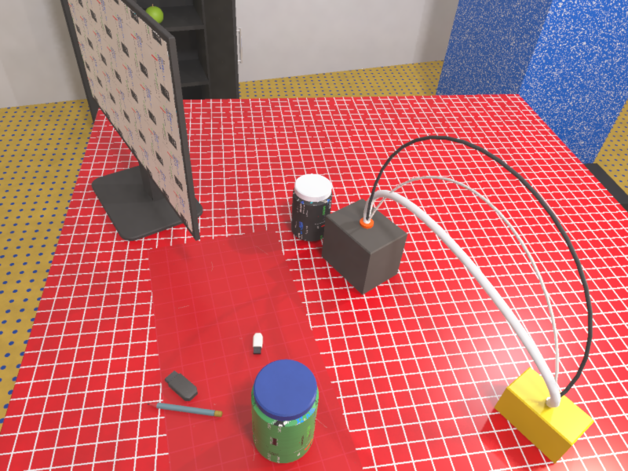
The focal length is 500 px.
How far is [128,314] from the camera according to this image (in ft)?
2.734

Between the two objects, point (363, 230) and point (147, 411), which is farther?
point (363, 230)

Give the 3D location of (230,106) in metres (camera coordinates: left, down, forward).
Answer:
(0.225, -0.348, 1.351)

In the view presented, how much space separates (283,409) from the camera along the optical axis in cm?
59.0

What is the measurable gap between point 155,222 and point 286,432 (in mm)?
539

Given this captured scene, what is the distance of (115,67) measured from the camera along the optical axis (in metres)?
0.860

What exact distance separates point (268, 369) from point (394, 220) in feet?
1.705

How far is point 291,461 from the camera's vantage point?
0.668m

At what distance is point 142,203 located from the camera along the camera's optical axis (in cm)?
102.4

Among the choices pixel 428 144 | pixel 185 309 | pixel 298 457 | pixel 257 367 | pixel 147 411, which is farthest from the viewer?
pixel 428 144

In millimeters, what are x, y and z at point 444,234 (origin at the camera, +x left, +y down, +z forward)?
(-186, -2, 715)

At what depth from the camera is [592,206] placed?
112.8 centimetres

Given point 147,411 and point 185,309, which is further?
point 185,309

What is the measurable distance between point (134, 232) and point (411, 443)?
62.1cm

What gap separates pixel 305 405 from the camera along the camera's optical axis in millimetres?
595

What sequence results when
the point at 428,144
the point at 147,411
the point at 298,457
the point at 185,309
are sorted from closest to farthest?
the point at 298,457
the point at 147,411
the point at 185,309
the point at 428,144

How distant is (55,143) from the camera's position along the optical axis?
2.447 meters

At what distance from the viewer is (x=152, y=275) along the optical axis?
899 mm

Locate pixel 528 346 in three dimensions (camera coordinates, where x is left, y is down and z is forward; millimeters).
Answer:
(-274, 142, 640)

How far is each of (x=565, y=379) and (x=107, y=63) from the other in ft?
3.089

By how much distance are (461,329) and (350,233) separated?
9.85 inches
